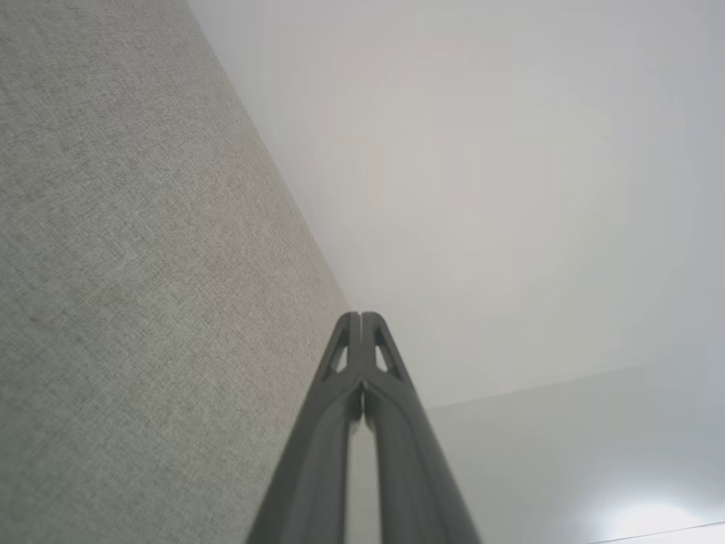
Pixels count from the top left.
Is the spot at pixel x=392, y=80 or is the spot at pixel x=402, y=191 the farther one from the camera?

The spot at pixel x=402, y=191.

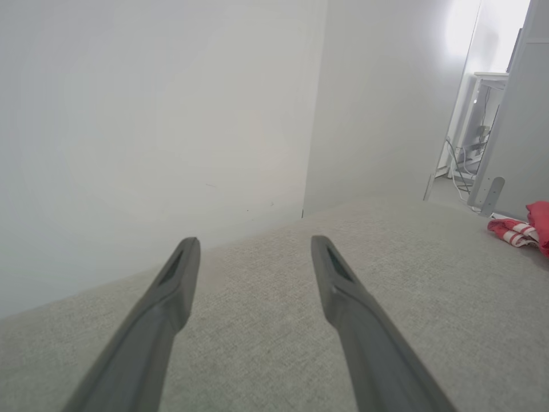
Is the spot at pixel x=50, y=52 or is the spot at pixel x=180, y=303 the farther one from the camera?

The spot at pixel x=50, y=52.

